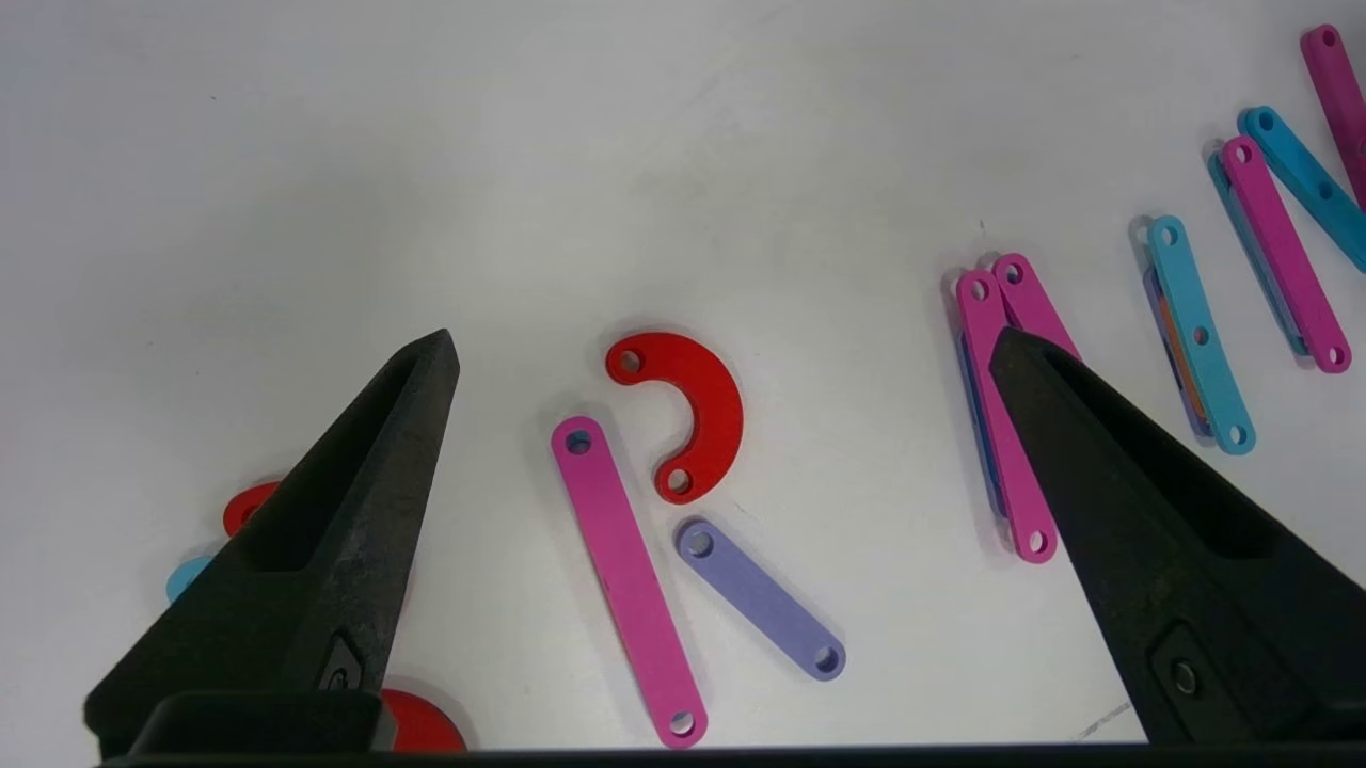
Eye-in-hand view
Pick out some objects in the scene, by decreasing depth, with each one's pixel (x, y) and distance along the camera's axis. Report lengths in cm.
- light blue plastic bar: [1290, 161], 35.0 cm
- light blue plastic bar: [1271, 289], 34.4 cm
- purple plastic bar: [1268, 220], 33.8 cm
- light blue plastic bar: [1231, 427], 32.3 cm
- purple plastic bar: [1029, 308], 30.3 cm
- purple plastic bar: [981, 302], 29.8 cm
- red curved plastic piece: [712, 394], 27.2 cm
- purple plastic bar: [712, 555], 26.7 cm
- purple plastic bar: [629, 581], 25.7 cm
- red round plastic piece: [422, 728], 24.0 cm
- red round plastic piece: [243, 505], 23.0 cm
- light blue plastic bar: [187, 572], 22.5 cm

